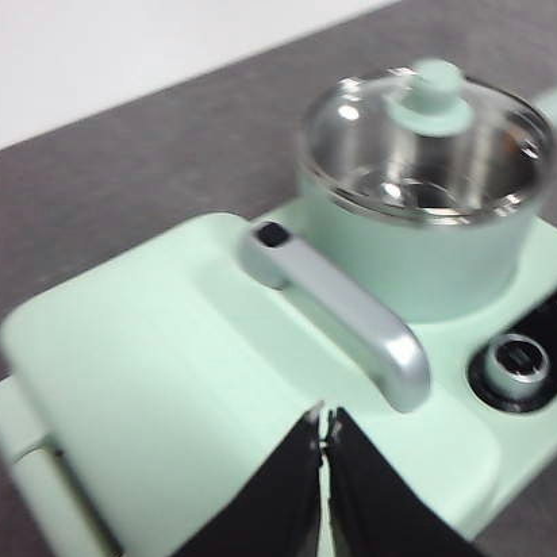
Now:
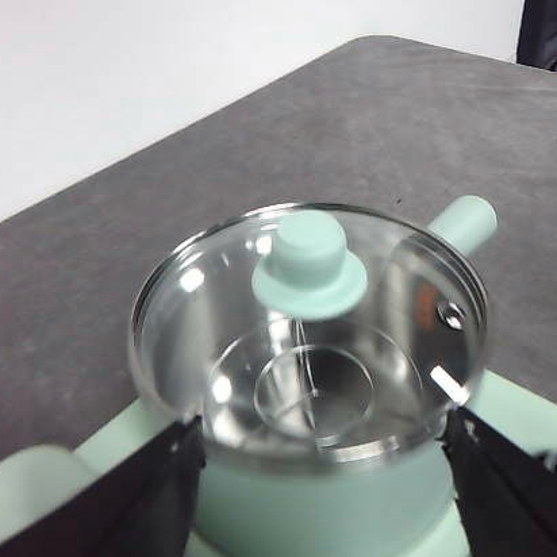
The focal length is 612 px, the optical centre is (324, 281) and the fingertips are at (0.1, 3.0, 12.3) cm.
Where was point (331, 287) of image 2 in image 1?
[445, 116]
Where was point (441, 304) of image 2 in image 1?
[520, 142]
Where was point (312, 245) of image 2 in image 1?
[440, 81]
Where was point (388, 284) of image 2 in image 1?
[478, 143]
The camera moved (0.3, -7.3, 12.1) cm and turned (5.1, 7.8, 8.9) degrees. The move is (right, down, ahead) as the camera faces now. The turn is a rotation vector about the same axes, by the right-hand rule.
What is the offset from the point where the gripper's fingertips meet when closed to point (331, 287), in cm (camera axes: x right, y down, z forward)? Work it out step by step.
In image 1: (445, 116)
Lens distortion: small
Corrected for the turn = (445, 116) rotated by (-5.1, -7.8, -8.9) degrees = (337, 165)
Parallax in y = 165 - 287 = -122 px
Pixels from centre = 165 - 281 = -116 px
Depth = (focal length * move down - pixels from centre * move ahead) / parallax = (612 * (-7.3) - (-116) * 12.1) / (-122) = (-4467.6 - (-1403.6)) / (-122) = -3064 / (-122) = 25.1 cm
Right of the camera = (x - centre x) * depth / focal length = (331 - 324) * 25.1 / 612 = 0.3 cm
Down from the camera = (y - centre y) * depth / focal length = (287 - 281) * 25.1 / 612 = 0.2 cm
From the fingertips = (right, down, depth) - fingertips = (0.3, 0.2, 25.1) - (0.1, 3.0, 12.3) = (0.2, -2.8, 12.8) cm
Between the fingers? no
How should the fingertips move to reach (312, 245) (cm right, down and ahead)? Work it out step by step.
In image 1: (440, 81)
Lens distortion: small
Corrected for the turn = (440, 81) rotated by (-5.1, -7.8, -8.9) degrees = (327, 133)
Parallax in y = 133 - 245 = -112 px
Pixels from centre = 133 - 281 = -148 px
Depth = (focal length * move down - pixels from centre * move ahead) / parallax = (612 * (-7.3) - (-148) * 12.1) / (-112) = (-4467.6 - (-1790.8)) / (-112) = -2676.8 / (-112) = 23.9 cm
Right of the camera = (x - centre x) * depth / focal length = (312 - 324) * 23.9 / 612 = -0.5 cm
Down from the camera = (y - centre y) * depth / focal length = (245 - 281) * 23.9 / 612 = -1.4 cm
From the fingertips = (right, down, depth) - fingertips = (-0.5, -1.4, 23.9) - (0.1, 3.0, 12.3) = (-0.6, -4.4, 11.6) cm
Between the fingers? no
